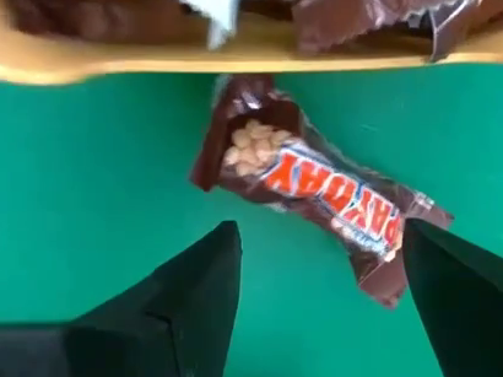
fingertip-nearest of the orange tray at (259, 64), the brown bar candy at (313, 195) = the brown bar candy
